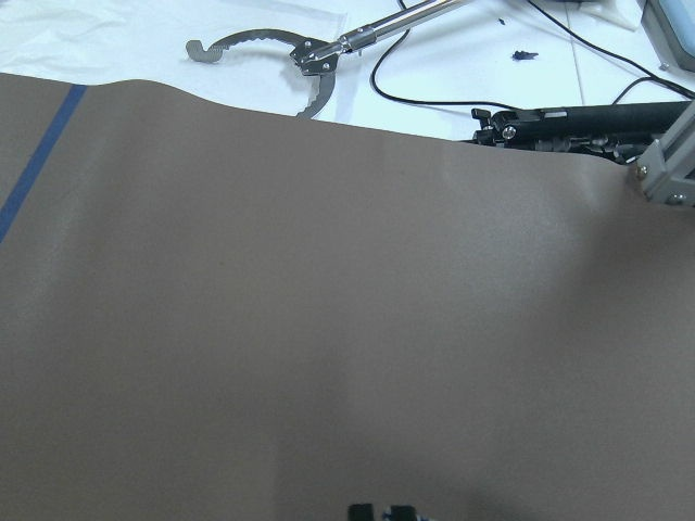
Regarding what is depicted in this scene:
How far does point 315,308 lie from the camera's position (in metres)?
0.266

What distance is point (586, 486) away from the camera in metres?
0.233

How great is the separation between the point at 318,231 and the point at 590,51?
468 millimetres

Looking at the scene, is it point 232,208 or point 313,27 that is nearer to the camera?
point 232,208

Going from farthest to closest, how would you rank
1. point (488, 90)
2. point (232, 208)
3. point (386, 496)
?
point (488, 90)
point (232, 208)
point (386, 496)

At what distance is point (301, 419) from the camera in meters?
0.237

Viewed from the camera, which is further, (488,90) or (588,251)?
(488,90)

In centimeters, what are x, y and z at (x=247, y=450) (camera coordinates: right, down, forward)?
(-4.5, 8.5, 22.8)

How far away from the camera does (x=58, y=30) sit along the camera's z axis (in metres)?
0.510

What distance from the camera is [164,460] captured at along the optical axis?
0.730ft

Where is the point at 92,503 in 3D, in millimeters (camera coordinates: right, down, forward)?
(-107, 101, 211)

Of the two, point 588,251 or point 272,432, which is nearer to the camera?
point 272,432

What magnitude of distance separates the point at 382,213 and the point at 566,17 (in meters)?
0.471

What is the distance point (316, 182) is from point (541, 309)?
0.489ft

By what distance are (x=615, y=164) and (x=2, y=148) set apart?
0.385 metres

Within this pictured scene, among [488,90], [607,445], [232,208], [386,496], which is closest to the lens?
[386,496]

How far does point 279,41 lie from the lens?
20.77 inches

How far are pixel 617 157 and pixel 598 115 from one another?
0.041m

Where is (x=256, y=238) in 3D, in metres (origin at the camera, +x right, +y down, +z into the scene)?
(-0.051, -0.014, 0.285)

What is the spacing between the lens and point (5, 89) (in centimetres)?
32.3

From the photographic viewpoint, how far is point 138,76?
0.492m

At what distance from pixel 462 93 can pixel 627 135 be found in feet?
0.542

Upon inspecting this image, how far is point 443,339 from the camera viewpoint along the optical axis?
264 mm
